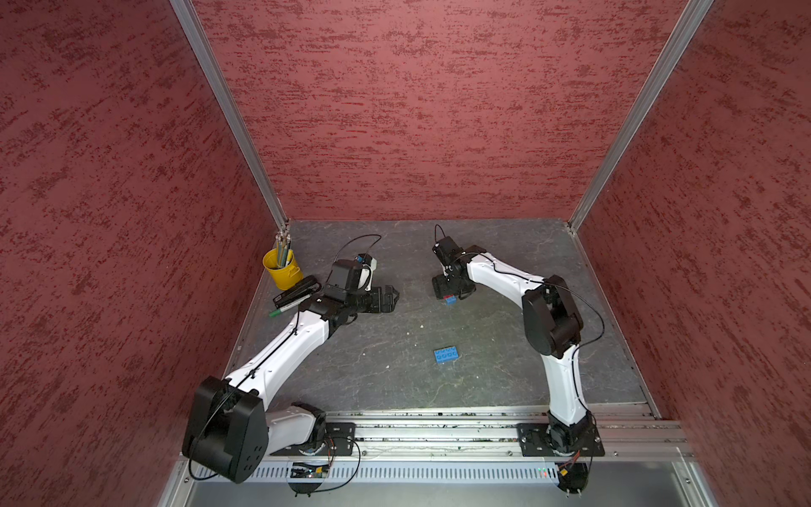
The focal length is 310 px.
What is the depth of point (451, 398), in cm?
82.0
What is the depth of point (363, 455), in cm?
73.0
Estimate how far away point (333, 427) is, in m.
0.76
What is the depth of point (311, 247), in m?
1.16
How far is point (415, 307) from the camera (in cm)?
98.8
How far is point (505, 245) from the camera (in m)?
1.17
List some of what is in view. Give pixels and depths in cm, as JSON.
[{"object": "blue lego brick", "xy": [448, 353], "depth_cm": 88.1}, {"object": "yellow pencil cup", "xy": [285, 277], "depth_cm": 98.2}, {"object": "pencils in cup", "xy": [284, 251], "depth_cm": 95.5}, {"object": "aluminium front rail frame", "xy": [403, 457], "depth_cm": 73.6}]
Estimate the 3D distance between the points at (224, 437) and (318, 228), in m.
0.87
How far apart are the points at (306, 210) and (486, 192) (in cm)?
71.1
